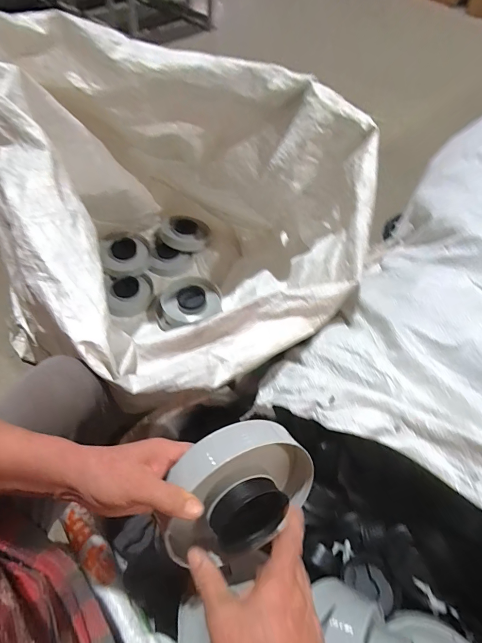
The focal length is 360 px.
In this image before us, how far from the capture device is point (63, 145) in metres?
0.605

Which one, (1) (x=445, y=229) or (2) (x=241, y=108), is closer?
(1) (x=445, y=229)

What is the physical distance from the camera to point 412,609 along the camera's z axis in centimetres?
46.4

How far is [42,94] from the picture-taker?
55.9cm

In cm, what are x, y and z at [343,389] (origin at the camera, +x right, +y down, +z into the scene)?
(13.2, 9.2, 47.5)

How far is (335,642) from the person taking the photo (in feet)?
1.188

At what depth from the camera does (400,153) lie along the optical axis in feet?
4.986

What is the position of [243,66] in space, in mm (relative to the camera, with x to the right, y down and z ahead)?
(0, -456, 682)

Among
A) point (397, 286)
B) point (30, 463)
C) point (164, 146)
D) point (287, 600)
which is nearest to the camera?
point (287, 600)

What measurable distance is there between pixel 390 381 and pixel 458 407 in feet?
0.274

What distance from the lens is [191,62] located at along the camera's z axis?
64.0cm

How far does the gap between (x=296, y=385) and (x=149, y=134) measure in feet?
2.027

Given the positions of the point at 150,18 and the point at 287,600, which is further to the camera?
the point at 150,18

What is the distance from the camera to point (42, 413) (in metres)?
0.357

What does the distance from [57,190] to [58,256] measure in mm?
94

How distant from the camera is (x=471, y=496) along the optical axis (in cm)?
38.7

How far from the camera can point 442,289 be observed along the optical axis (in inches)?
22.09

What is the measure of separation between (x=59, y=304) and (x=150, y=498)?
26.1 centimetres

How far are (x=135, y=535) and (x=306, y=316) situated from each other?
0.436m

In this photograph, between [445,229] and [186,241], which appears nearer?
[445,229]

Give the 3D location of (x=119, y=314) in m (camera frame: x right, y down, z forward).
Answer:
(-0.346, -0.015, 0.971)

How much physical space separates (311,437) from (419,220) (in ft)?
1.441

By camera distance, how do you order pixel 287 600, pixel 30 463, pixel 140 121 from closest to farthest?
1. pixel 287 600
2. pixel 30 463
3. pixel 140 121
